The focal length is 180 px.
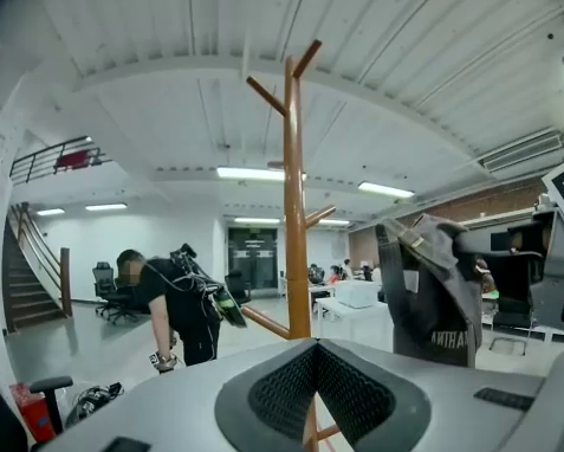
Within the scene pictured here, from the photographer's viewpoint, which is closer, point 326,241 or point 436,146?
point 436,146

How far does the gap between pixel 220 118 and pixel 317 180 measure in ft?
6.622

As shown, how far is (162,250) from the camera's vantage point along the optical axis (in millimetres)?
3727

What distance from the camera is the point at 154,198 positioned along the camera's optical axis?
382.5cm

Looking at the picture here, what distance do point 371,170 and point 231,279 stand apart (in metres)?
3.830

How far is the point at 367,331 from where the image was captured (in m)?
2.262

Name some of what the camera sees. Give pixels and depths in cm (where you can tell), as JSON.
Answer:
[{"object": "stand", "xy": [292, 188], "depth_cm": 27.2}, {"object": "cap", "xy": [436, 295]}]

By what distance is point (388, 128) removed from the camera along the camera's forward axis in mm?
1847

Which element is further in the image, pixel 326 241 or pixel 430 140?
pixel 326 241

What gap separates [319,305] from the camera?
6.677ft

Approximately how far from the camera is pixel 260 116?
1912 millimetres

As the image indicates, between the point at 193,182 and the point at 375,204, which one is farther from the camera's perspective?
the point at 375,204

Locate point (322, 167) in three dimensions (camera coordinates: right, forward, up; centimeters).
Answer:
(65.8, 296.1, 101.0)

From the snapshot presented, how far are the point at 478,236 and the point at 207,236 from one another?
4241 millimetres

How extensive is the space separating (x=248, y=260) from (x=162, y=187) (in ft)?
9.286

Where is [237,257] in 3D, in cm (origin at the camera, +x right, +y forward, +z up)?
(-127.7, 499.1, -85.9)

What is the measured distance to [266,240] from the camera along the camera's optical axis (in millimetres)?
5224

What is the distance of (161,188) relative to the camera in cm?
330.4
